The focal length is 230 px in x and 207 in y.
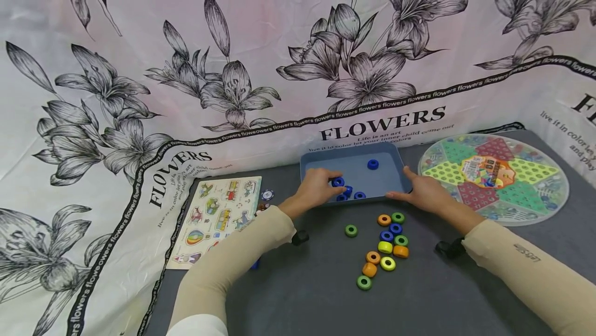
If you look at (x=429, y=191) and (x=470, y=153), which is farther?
(x=470, y=153)

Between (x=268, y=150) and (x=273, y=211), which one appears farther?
(x=268, y=150)

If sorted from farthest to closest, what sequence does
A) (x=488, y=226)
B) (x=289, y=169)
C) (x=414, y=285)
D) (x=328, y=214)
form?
(x=289, y=169) → (x=328, y=214) → (x=414, y=285) → (x=488, y=226)

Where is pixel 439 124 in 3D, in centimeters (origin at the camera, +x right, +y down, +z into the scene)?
(37.8, -12.5, 58.4)

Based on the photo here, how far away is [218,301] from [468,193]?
1.865ft

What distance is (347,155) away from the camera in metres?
0.688

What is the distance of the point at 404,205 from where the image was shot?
1.773ft

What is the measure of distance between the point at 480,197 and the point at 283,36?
565 millimetres

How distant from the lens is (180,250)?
61.2 cm

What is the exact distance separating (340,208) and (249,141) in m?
0.311

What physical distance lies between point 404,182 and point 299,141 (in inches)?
11.61

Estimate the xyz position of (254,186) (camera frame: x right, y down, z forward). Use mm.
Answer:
(-120, 61, 692)

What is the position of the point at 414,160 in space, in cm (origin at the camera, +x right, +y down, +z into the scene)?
(33.5, -2.4, 62.7)

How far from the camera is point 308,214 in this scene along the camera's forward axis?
60.6 cm

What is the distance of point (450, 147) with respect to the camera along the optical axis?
0.622 m

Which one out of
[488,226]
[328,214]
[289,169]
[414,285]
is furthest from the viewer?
[289,169]

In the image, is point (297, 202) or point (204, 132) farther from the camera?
point (204, 132)

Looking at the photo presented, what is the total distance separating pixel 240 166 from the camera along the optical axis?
0.704m

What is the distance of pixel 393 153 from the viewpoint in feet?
2.116

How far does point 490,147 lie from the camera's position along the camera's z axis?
584 millimetres

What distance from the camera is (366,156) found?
0.682 metres

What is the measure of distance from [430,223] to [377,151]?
0.847 ft

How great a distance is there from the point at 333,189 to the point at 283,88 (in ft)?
0.867
